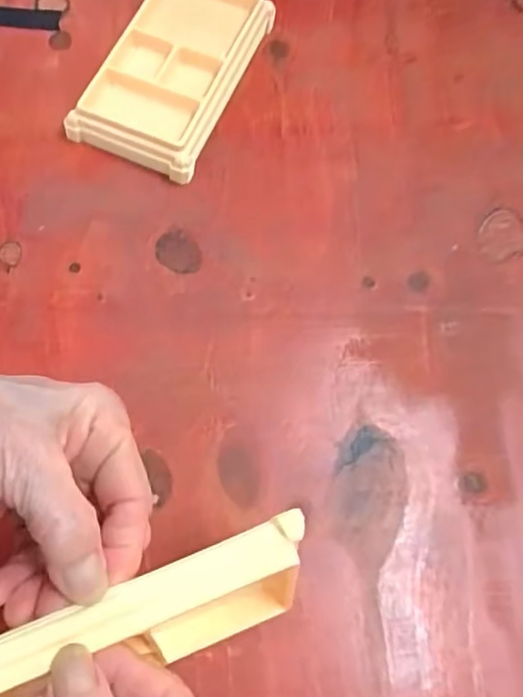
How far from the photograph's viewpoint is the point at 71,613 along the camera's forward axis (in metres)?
0.202

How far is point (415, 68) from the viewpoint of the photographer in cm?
40.1

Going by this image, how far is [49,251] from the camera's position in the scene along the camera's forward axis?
321mm

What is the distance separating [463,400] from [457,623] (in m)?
0.103

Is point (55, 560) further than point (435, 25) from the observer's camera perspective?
No

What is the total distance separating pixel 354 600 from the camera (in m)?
0.295

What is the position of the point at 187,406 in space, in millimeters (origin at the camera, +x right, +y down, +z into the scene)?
(-40, 28, 311)

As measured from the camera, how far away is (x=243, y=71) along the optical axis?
36.8cm

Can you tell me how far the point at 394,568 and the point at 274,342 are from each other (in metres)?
0.119

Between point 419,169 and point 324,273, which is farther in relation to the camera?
point 419,169

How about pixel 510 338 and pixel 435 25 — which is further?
pixel 435 25

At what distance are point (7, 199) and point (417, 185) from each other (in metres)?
0.244

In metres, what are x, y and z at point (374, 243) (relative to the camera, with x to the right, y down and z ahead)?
(0.061, -0.062, 0.356)

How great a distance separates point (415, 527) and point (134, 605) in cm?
15.0

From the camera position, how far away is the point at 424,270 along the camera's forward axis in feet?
1.169

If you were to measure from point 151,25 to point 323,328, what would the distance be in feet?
0.702

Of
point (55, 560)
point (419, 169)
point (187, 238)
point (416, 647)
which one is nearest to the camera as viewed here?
point (55, 560)

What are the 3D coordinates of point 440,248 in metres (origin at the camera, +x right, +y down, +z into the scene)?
(0.098, -0.060, 0.362)

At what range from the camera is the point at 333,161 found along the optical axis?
37.6cm

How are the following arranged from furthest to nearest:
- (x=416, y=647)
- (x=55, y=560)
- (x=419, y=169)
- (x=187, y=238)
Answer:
(x=419, y=169) → (x=187, y=238) → (x=416, y=647) → (x=55, y=560)

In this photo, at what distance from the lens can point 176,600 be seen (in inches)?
8.27

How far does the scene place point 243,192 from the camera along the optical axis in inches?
13.91

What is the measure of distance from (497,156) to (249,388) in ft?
0.711
